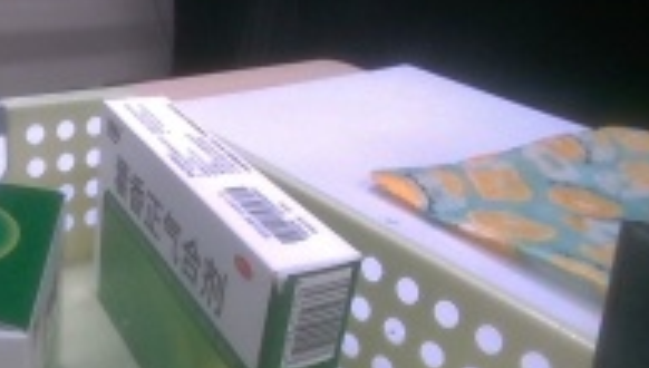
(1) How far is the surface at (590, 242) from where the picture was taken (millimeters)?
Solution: 469 millimeters.
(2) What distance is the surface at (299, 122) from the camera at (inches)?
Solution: 22.8 inches.
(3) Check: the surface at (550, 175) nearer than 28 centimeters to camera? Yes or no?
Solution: No.
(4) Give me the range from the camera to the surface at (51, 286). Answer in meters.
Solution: 0.215 meters.
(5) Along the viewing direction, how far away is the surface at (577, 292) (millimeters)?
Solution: 418 millimeters.
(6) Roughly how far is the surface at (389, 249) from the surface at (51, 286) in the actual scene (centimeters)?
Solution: 10.9 centimeters.
